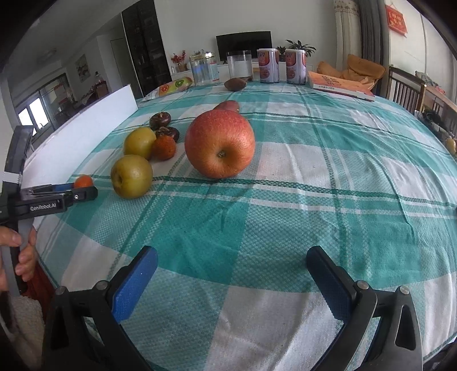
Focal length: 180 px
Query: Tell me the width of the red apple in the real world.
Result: 63 mm.
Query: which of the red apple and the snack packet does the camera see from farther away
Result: The snack packet.
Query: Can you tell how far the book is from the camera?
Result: 359 mm.
